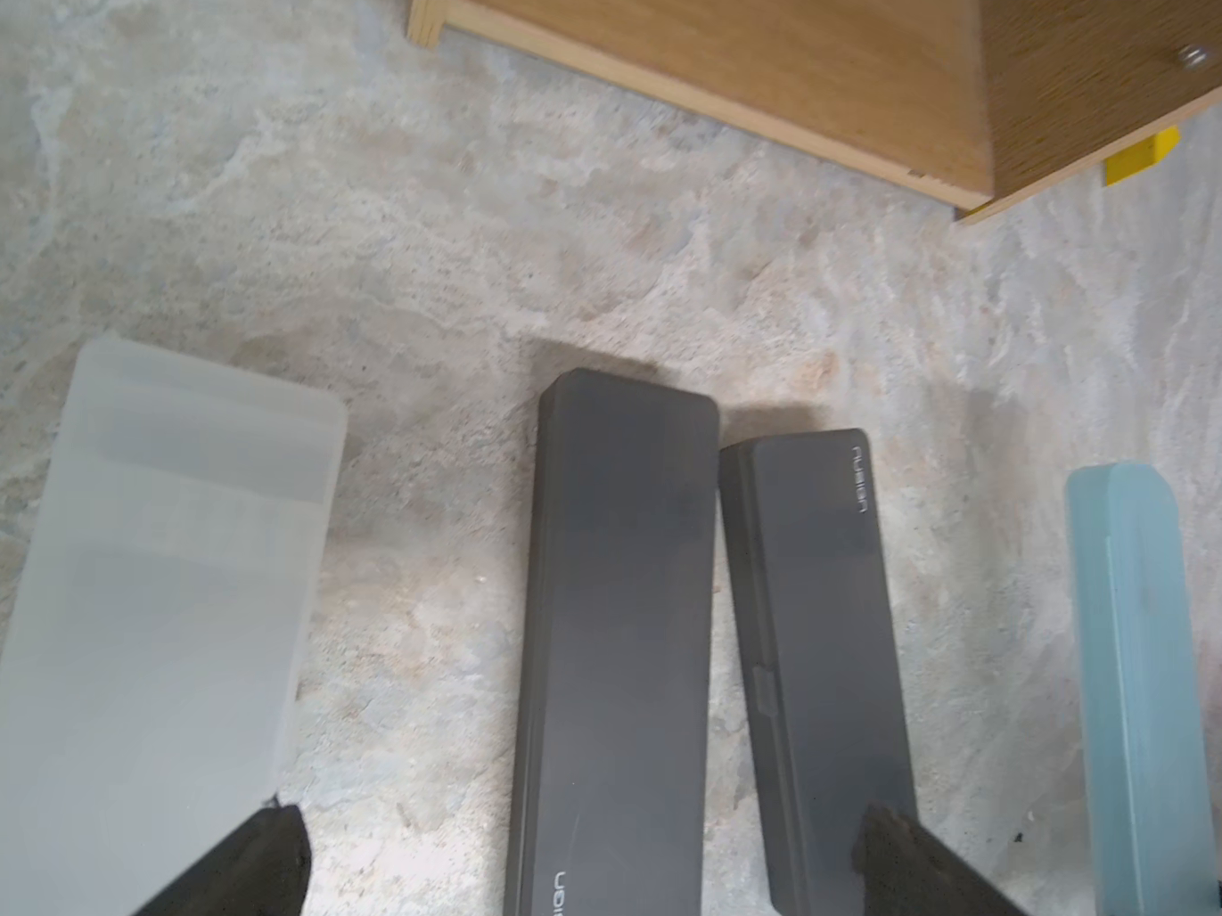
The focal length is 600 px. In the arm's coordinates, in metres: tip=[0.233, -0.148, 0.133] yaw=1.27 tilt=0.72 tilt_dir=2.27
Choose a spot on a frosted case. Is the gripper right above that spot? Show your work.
Frosted case: at (149, 651)
Where the gripper would land: (437, 679)
Error right in the picture ≈ -0.078 m
Error up in the picture ≈ 0.017 m
Picture right, in the arm's axes = (cos(yaw), sin(yaw)) = (cos(1.27), sin(1.27)) = (0.296, 0.955)
Picture up, in the arm's axes = (-sin(yaw), cos(yaw)) = (-0.955, 0.296)
Move = error right × picture right + error up × picture up = -0.078 × (0.296, 0.955) + 0.017 × (-0.955, 0.296) = (-0.039, -0.069) m
Target = tip + move = (0.233, -0.148) + (-0.039, -0.069) = (0.194, -0.217) m
Distance to move = √((-0.039)² + (-0.069)²) = 0.079 m
Lined up (within 0.02 m)? 0.079 ≥ 0.02, so no
